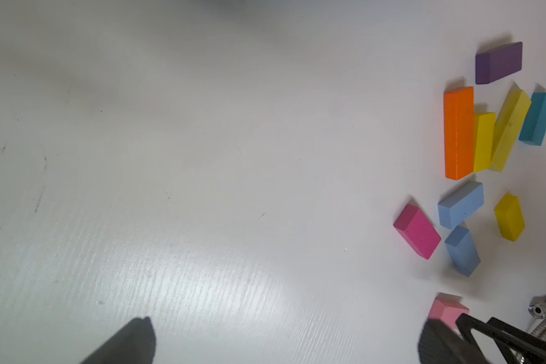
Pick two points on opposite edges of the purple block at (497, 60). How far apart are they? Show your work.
True size ~ 3.2 cm
Edge pixels: (494, 48), (503, 77)
Apparent size = sqrt((503 - 494)**2 + (77 - 48)**2) = 30 px
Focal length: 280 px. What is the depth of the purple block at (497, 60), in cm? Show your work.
Distance from the camera = focal length * true size / apparent size = 280 * 3.2 / 30 = 29.9 cm
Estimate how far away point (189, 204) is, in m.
0.195
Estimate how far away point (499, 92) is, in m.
0.327
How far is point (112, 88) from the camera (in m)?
0.162
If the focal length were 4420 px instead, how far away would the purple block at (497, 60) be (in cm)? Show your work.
Distance from the camera = focal length * true size / apparent size = 4420 * 3.2 / 30 = 471.5 cm
